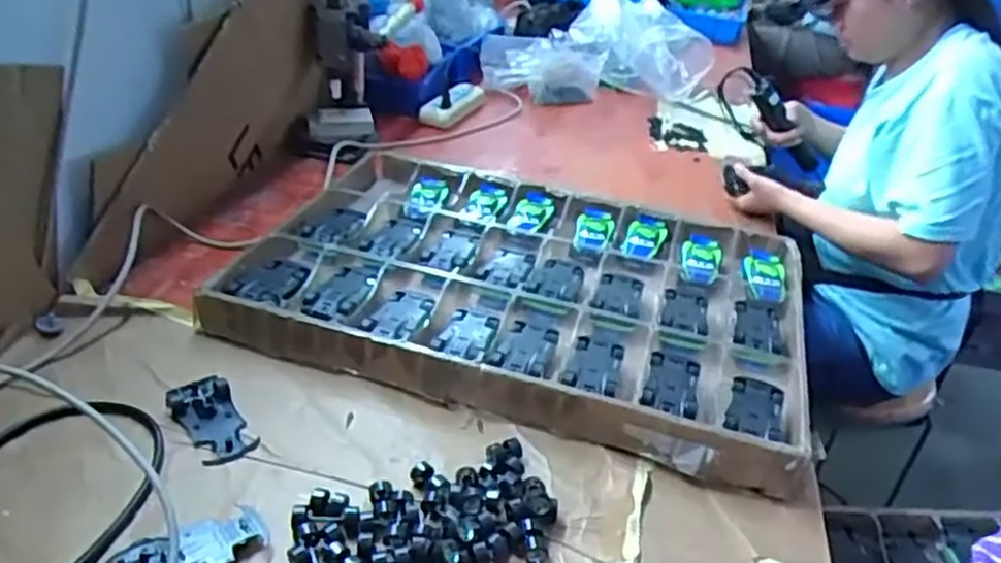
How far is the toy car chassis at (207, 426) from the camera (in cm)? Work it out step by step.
Edges: (188, 382), (232, 461)
True size: about 8.7 cm
Size in pixels = sqrt((232 - 188)^2 + (461 - 382)^2) = 90 px
Focal length: about 750 px
Distance from the camera = focal length * true size / size in pixels = 750 * 8.7 / 90 = 72.5 cm
